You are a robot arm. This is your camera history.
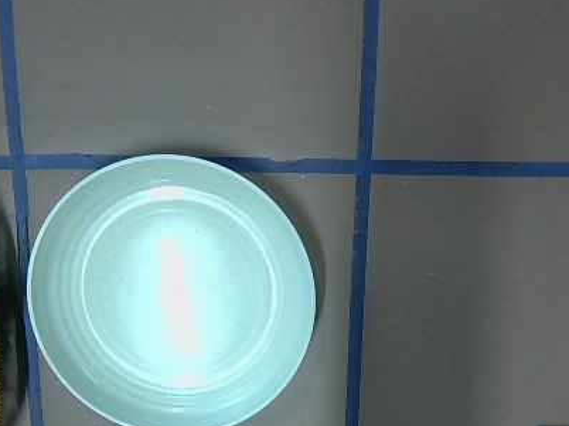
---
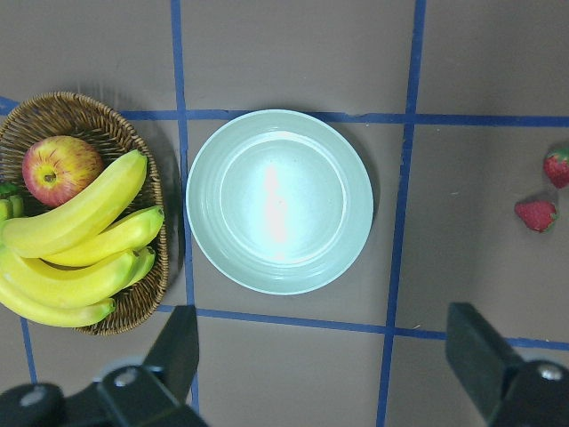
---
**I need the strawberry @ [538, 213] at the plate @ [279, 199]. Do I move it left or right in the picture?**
left

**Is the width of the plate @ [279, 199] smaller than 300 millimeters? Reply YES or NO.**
YES

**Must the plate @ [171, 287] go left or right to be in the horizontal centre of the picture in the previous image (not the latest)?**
right

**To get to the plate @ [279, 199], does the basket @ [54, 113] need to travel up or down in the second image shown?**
down

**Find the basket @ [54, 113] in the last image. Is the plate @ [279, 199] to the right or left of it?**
right

